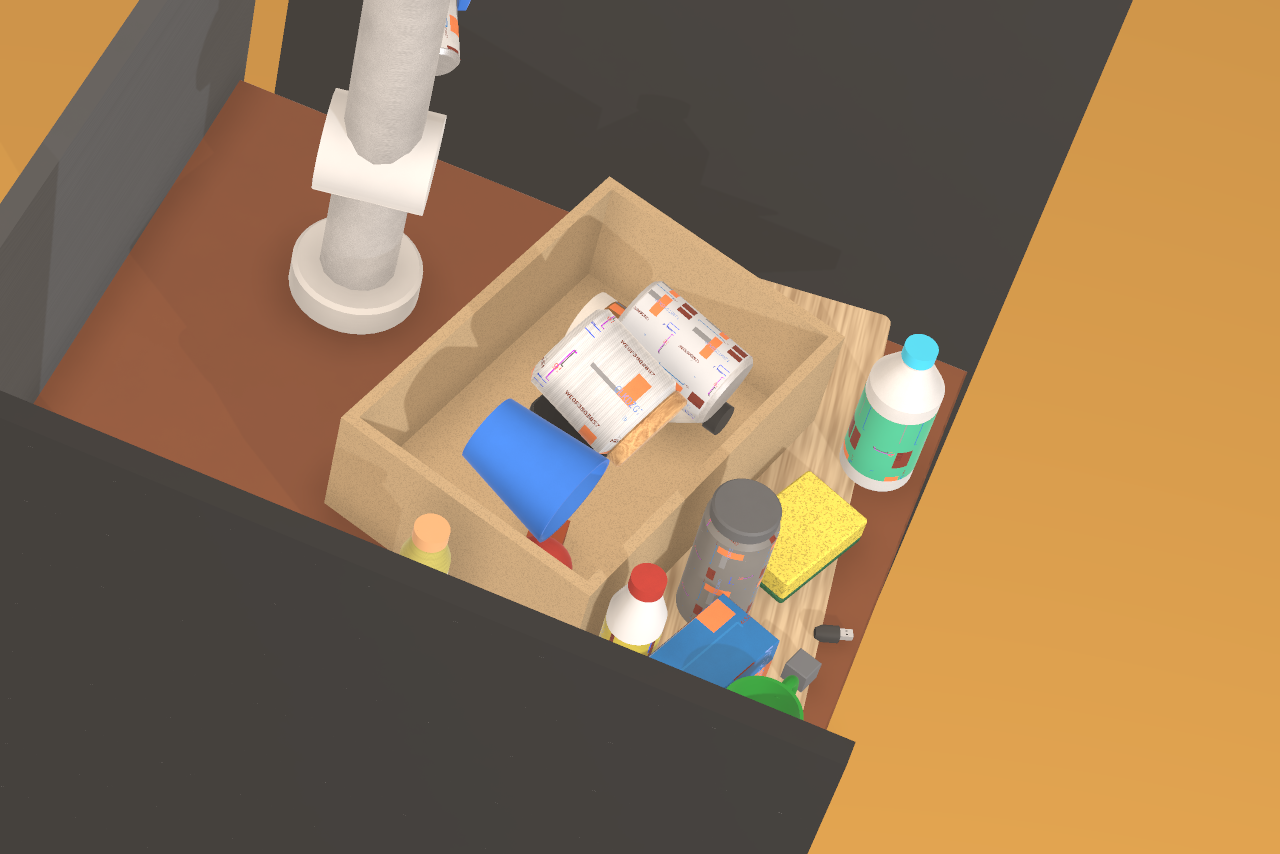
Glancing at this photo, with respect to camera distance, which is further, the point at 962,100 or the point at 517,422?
the point at 962,100

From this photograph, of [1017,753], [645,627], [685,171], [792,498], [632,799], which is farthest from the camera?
[1017,753]

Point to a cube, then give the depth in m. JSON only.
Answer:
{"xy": [802, 668], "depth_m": 2.875}

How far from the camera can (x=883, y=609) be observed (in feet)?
13.42

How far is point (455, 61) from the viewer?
314.8 cm

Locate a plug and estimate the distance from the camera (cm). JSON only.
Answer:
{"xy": [832, 633], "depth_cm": 291.6}

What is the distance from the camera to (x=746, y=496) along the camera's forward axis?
281.7 centimetres

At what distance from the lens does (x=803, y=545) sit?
2.94 metres

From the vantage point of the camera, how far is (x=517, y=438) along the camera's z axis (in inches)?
110.88

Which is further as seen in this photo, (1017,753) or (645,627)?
(1017,753)

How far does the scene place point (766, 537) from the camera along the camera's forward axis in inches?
110.42

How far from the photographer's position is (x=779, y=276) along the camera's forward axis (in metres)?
3.40

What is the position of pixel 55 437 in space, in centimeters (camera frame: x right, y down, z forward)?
(-37.4, 0.7, 218.2)

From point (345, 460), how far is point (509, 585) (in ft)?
0.58

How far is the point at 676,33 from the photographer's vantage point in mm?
3212

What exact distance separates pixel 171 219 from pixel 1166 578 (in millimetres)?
1598

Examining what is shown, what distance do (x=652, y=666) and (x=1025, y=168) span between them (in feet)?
3.77

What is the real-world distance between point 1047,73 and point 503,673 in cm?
111.2

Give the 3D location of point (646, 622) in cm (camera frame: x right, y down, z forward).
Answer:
(0.5, 15.8, 275.7)
